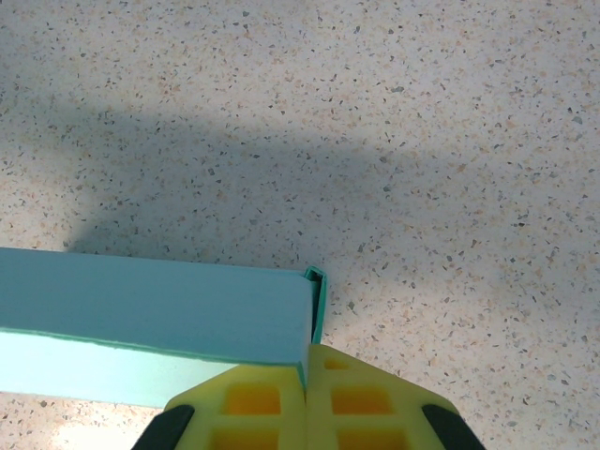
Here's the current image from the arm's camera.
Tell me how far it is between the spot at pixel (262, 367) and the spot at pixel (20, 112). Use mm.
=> About 257 mm
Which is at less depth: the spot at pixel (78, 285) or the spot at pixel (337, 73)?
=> The spot at pixel (78, 285)
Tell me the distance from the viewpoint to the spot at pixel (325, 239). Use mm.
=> About 206 mm
